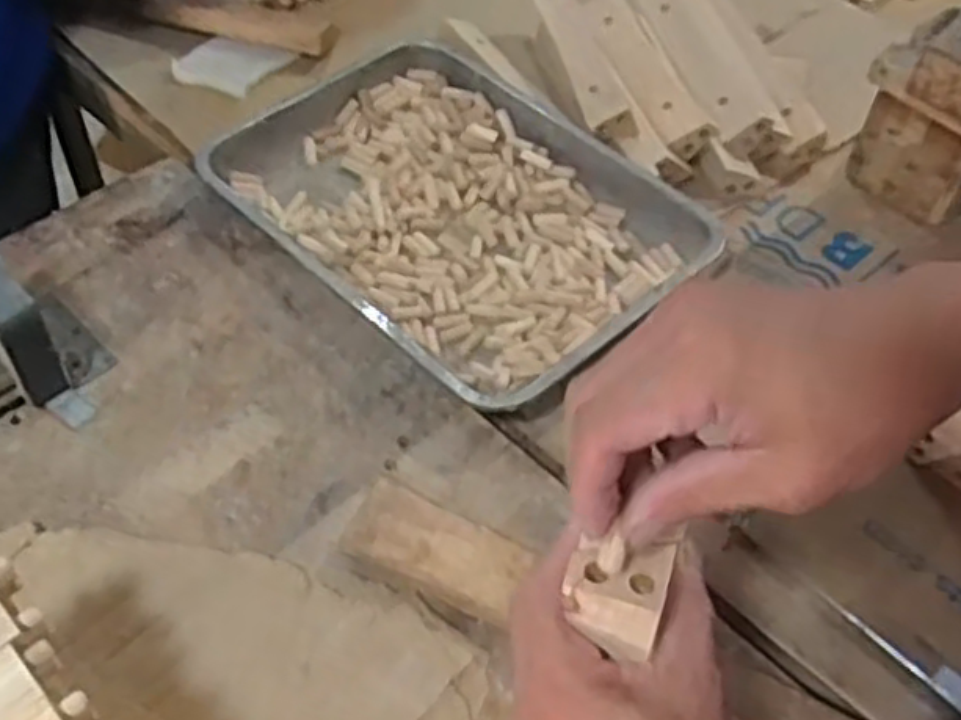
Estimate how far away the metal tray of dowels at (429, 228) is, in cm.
87.5
